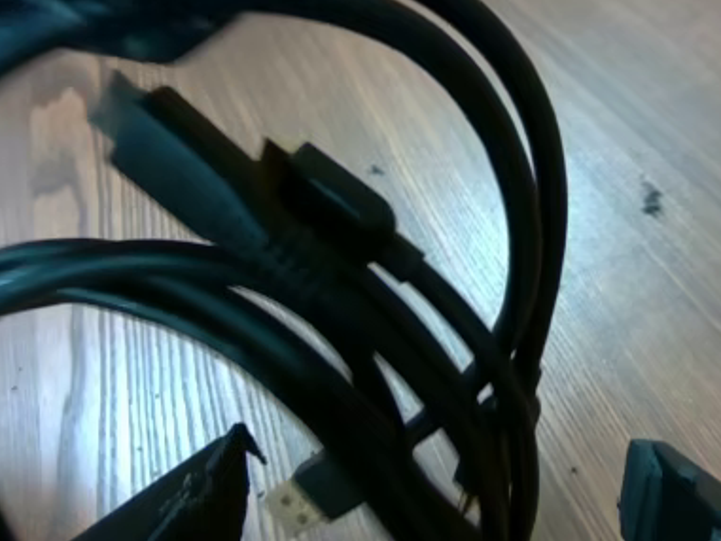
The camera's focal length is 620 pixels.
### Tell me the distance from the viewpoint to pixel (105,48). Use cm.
7.5 cm

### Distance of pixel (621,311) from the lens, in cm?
30.5 cm

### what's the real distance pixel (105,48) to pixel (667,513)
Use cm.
9.2 cm

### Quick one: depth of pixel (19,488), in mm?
394 mm

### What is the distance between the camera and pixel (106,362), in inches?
16.5 in

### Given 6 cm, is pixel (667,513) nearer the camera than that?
no

